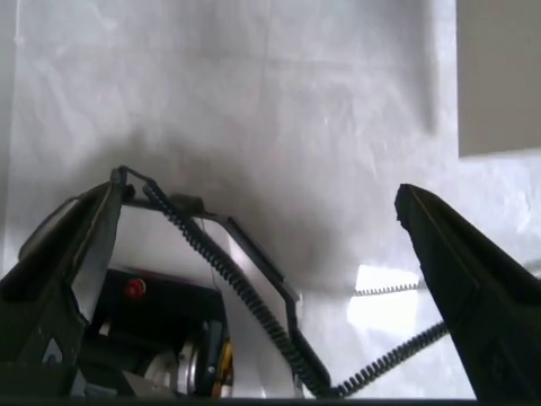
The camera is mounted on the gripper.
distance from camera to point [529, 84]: 38.4 cm.
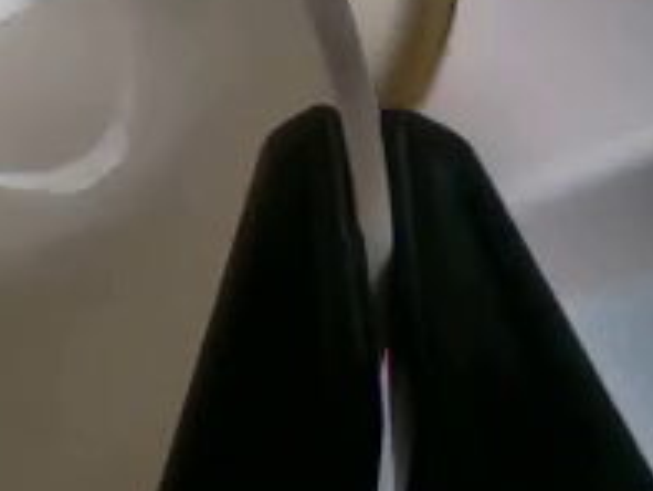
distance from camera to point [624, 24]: 24.2 cm.
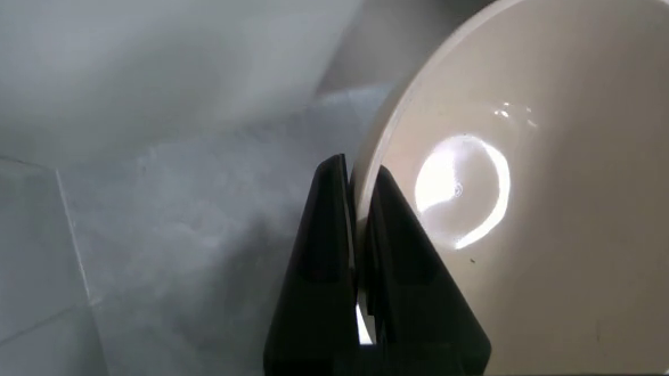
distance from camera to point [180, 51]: 30.3 cm.
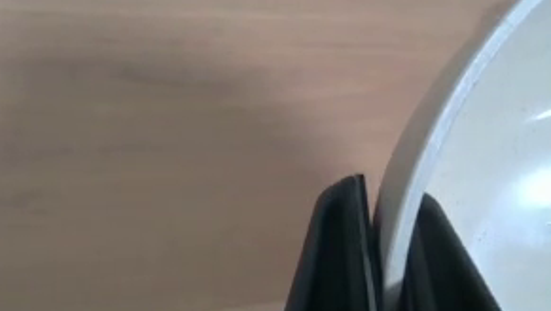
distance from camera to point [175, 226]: 23.1 cm.
